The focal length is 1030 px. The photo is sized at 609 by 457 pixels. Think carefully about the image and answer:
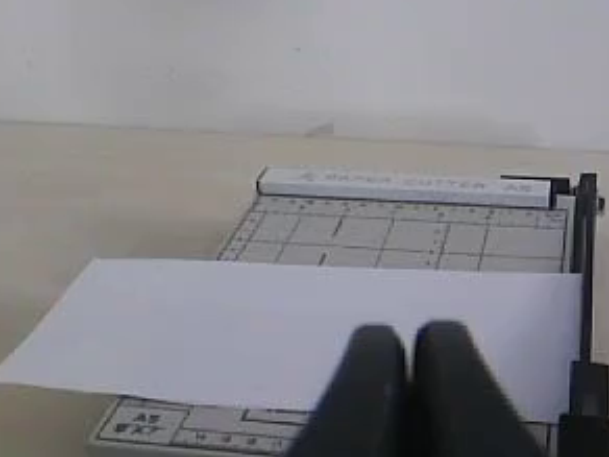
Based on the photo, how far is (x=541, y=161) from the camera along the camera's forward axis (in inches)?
26.90

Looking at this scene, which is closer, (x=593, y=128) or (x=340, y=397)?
(x=340, y=397)

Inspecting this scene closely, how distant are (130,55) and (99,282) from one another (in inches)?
11.39

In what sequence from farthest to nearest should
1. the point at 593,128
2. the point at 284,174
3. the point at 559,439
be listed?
the point at 593,128 > the point at 284,174 > the point at 559,439

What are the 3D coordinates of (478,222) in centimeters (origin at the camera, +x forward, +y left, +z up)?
(53.5, -9.1, 0.3)

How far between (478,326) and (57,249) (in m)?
0.29

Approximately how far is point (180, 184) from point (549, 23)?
0.27 meters

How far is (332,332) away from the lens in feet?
1.51

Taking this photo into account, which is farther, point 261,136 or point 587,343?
point 261,136

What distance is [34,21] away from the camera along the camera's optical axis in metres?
0.77

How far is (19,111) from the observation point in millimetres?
817

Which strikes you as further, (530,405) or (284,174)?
(284,174)

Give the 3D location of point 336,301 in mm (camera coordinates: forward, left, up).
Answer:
(482, -15, -34)

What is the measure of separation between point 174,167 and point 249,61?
0.302 ft

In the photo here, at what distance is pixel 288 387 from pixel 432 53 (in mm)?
331

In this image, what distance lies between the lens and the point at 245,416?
16.50 inches

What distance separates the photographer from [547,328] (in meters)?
0.45

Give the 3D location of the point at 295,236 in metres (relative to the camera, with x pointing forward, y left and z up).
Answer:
(0.541, 0.005, -0.004)

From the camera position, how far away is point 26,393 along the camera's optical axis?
51.5 cm

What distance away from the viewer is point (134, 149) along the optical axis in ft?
2.50

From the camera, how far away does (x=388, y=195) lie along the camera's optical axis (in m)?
0.57

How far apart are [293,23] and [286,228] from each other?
215mm

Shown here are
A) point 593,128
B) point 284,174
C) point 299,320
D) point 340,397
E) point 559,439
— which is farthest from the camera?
point 593,128
